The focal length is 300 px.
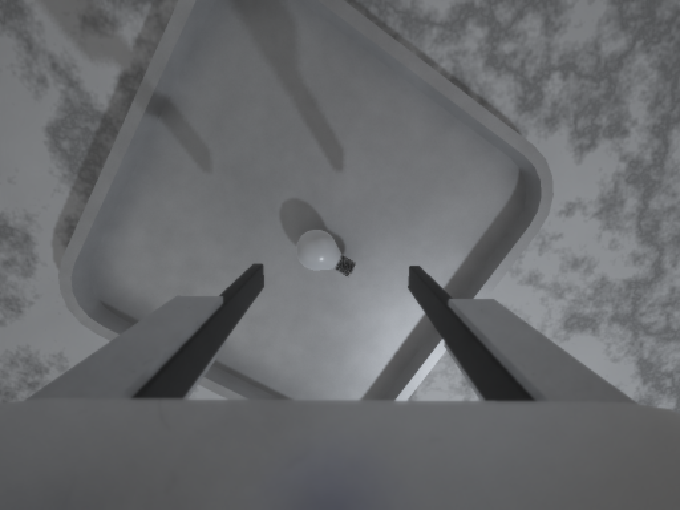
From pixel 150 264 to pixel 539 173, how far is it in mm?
269

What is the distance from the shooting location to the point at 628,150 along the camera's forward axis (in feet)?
0.67

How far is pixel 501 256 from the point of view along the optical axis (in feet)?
0.67

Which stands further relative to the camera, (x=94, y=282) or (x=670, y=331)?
(x=670, y=331)

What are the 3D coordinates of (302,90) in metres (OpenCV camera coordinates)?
(-0.024, -0.104, 0.187)

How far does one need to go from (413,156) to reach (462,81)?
0.06 m

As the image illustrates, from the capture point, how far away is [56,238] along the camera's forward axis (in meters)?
0.21

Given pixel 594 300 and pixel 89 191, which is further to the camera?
pixel 594 300

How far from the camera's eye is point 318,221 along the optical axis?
20.6cm

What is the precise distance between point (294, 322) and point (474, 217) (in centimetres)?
15.2

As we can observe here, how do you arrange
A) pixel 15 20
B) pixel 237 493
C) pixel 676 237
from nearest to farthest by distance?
pixel 237 493 < pixel 15 20 < pixel 676 237

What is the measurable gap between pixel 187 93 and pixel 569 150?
0.26 m

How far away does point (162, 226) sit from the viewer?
0.20 m

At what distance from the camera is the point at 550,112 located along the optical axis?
7.77 inches

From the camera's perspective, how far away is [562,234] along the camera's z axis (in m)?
0.22

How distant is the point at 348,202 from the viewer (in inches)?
8.02

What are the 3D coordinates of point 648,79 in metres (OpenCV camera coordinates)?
(0.203, -0.116, 0.194)
